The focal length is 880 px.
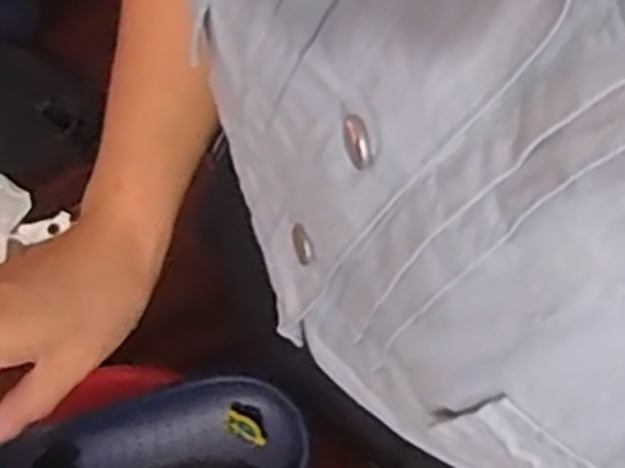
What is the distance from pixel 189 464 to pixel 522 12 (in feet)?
1.240

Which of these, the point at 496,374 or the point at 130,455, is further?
the point at 130,455

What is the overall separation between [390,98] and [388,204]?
0.100 ft

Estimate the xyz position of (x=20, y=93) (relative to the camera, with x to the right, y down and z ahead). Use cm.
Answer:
(-28.0, -13.5, 85.3)

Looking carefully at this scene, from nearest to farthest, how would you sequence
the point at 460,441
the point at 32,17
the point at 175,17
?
the point at 460,441 < the point at 175,17 < the point at 32,17

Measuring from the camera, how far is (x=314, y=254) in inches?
11.72

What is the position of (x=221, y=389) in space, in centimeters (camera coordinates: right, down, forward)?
(-5.1, 8.8, 49.9)

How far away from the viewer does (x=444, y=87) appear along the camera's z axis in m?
0.210

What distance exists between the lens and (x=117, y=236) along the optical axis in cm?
42.0

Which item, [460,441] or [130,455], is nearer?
[460,441]

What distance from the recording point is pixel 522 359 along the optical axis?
0.220m

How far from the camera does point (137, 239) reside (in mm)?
426

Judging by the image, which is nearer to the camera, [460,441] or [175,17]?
[460,441]

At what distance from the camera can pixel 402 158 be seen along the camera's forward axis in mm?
227

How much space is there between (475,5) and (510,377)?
0.310 ft

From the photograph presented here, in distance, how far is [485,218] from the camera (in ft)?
0.690

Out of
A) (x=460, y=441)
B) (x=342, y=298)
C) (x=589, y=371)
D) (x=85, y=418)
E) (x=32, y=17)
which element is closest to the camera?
(x=589, y=371)

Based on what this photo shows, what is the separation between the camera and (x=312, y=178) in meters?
0.266

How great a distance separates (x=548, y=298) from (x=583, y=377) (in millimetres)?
22

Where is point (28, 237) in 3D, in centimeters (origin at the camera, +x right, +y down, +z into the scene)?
(-26.6, 0.4, 83.2)

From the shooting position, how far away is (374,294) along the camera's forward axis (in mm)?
263

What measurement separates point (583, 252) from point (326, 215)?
96 mm

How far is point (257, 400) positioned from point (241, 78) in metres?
0.260
